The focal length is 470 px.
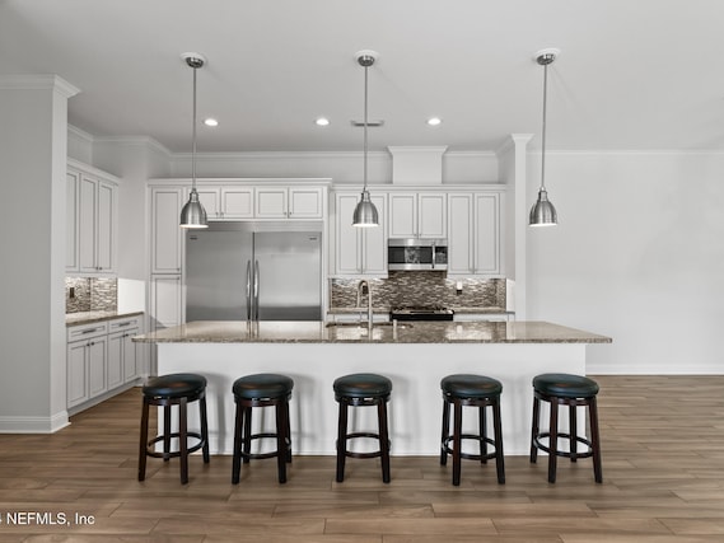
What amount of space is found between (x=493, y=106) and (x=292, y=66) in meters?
1.97

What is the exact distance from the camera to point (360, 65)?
359 cm

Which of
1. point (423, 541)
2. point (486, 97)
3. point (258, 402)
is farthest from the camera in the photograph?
point (486, 97)

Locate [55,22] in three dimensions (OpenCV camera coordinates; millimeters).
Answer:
(-1971, -1602, 3030)

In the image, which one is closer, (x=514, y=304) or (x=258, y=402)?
(x=258, y=402)

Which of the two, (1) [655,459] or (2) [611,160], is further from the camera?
(2) [611,160]

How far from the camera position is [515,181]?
5482 mm

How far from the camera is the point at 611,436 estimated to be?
3.75 m

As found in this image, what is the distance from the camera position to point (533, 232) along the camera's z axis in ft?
19.8

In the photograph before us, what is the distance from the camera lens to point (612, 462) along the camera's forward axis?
10.6 ft

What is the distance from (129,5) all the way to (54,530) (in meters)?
2.94

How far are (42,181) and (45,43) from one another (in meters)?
1.09

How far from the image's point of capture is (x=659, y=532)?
2.38m

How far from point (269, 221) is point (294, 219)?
1.01 ft

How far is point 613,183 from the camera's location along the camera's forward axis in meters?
6.02

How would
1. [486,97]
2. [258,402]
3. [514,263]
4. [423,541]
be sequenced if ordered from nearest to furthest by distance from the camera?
[423,541]
[258,402]
[486,97]
[514,263]

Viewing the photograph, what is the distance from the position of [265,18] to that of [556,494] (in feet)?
11.2

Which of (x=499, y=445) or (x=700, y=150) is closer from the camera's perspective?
(x=499, y=445)

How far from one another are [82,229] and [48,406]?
1.81 meters

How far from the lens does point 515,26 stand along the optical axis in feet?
9.93

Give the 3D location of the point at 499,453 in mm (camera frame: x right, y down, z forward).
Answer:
(839, 1111, 2876)

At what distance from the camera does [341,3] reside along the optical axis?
110 inches

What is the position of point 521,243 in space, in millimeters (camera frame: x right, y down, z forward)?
(1846, -325, 5466)
